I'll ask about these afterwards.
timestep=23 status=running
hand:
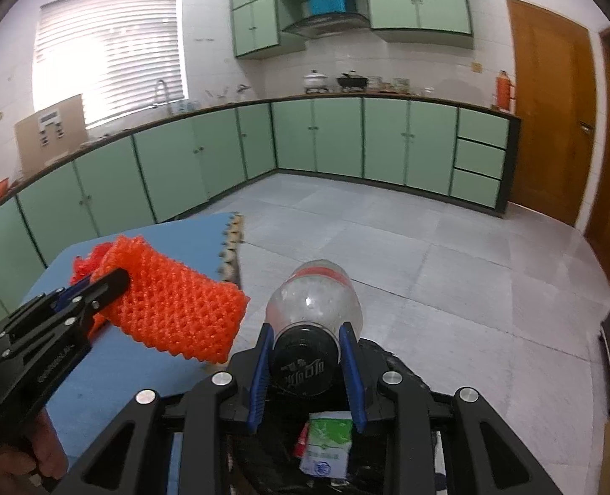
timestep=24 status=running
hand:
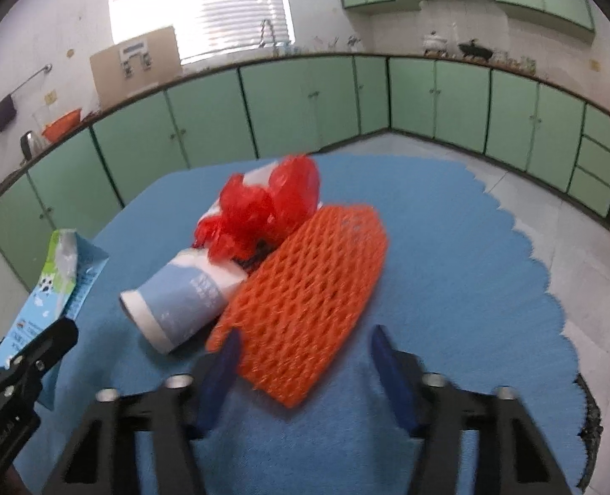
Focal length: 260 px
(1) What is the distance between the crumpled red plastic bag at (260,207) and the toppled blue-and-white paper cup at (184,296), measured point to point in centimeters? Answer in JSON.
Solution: {"answer_cm": 7}
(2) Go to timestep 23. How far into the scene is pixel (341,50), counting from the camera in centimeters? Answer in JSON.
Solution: {"answer_cm": 205}
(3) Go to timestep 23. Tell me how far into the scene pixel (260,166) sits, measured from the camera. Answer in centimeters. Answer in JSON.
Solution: {"answer_cm": 240}
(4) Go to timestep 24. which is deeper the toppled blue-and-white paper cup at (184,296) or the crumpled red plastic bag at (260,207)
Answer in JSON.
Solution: {"answer": "crumpled red plastic bag"}
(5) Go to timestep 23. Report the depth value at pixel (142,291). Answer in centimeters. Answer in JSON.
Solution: {"answer_cm": 15}
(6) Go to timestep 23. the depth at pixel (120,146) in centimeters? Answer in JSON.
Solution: {"answer_cm": 126}
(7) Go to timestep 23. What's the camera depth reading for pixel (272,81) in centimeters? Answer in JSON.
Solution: {"answer_cm": 265}
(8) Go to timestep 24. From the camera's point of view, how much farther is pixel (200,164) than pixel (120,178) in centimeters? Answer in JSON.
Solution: {"answer_cm": 28}
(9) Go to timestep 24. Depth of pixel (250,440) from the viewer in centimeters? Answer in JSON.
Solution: {"answer_cm": 10}
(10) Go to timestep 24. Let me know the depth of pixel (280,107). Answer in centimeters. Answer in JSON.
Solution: {"answer_cm": 149}
